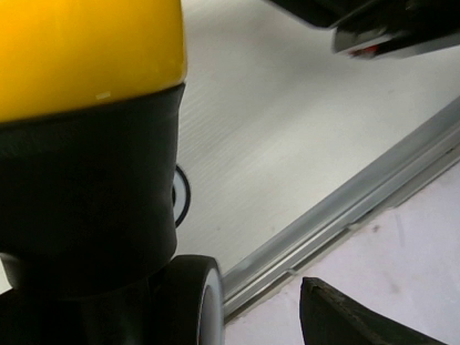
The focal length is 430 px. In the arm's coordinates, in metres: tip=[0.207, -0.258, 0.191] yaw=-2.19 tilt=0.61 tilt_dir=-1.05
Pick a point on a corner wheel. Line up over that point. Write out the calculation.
Corner wheel: pixel (188, 334)
Going straight down, the gripper lands at: (180, 285)
Gap right in the picture ≈ -0.003 m
Gap up in the picture ≈ -0.004 m
Picture right, in the arm's axes = (cos(yaw), sin(yaw)) = (cos(-2.19), sin(-2.19)) = (-0.580, -0.814)
Picture up, in the arm's axes = (-sin(yaw), cos(yaw)) = (0.814, -0.580)
Move = gap right × picture right + gap up × picture up = -0.003 × (-0.580, -0.814) + (-0.004) × (0.814, -0.580) = (-0.002, 0.005) m
Goal = tip + move = (0.207, -0.258) + (-0.002, 0.005) = (0.205, -0.253) m
Length of the move = √((-0.002)² + 0.005²) = 0.005 m
Lined up already (within 0.02 m)? 0.005 < 0.02, so yes
